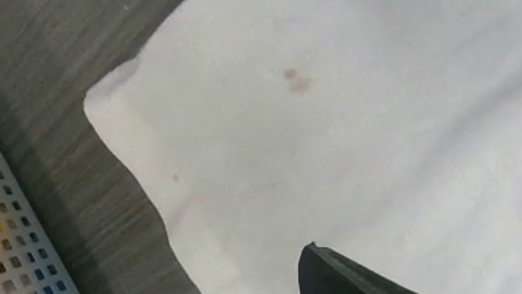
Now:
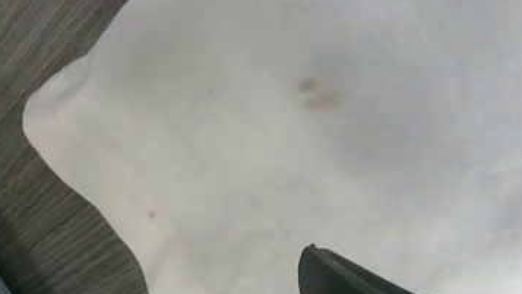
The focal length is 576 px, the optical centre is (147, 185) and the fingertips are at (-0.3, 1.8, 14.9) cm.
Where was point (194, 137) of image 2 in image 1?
[210, 116]
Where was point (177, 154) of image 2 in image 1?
[197, 129]
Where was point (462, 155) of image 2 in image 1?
[393, 120]
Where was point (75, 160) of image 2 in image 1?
[121, 135]
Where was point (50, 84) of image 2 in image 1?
[106, 78]
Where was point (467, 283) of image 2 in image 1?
[401, 214]
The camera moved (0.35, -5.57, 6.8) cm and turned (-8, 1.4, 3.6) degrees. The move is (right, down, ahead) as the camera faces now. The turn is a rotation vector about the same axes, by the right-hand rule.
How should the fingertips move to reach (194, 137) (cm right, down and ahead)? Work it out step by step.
Same point in image 1: (210, 116)
Lens distortion: small
With the camera's turn undone = (210, 116) rotated by (8, -1.4, -3.6) degrees = (190, 29)
Disparity in y = 29 - 137 = -108 px
Pixels from centre = 29 - 185 = -156 px
Depth = (focal length * move down - pixels from centre * move ahead) / disparity = (576 * (-5.57) - (-156) * 6.8) / (-108) = (-3208.32 - (-1060.8)) / (-108) = -2147.52 / (-108) = 19.9 cm
Right of the camera = (x - centre x) * depth / focal length = (194 - 147) * 19.9 / 576 = 1.6 cm
Down from the camera = (y - centre y) * depth / focal length = (137 - 185) * 19.9 / 576 = -1.7 cm
Offset = (right, down, depth) - fingertips = (1.6, -1.7, 19.9) - (-0.3, 1.8, 14.9) = (1.9, -3.5, 5.0) cm
If I closed now, would that point be between the fingertips? no
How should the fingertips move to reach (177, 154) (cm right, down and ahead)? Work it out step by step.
Same point in image 1: (197, 129)
Lens distortion: small
With the camera's turn undone = (197, 129) rotated by (8, -1.4, -3.6) degrees = (178, 44)
Disparity in y = 44 - 154 = -110 px
Pixels from centre = 44 - 185 = -141 px
Depth = (focal length * move down - pixels from centre * move ahead) / disparity = (576 * (-5.57) - (-141) * 6.8) / (-110) = (-3208.32 - (-958.8)) / (-110) = -2249.52 / (-110) = 20.5 cm
Right of the camera = (x - centre x) * depth / focal length = (177 - 147) * 20.5 / 576 = 1.1 cm
Down from the camera = (y - centre y) * depth / focal length = (154 - 185) * 20.5 / 576 = -1.1 cm
Offset = (right, down, depth) - fingertips = (1.1, -1.1, 20.5) - (-0.3, 1.8, 14.9) = (1.4, -2.9, 5.6) cm
If I closed now, would that point be between the fingertips? no
